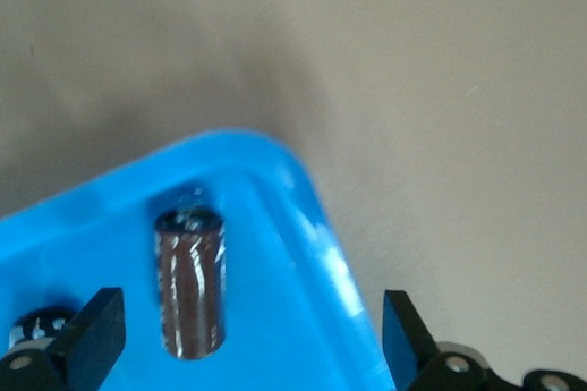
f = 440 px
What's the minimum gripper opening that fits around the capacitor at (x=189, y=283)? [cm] 2.6 cm
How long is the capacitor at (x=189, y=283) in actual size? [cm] 6.2 cm
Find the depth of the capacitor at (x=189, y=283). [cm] 17.0 cm
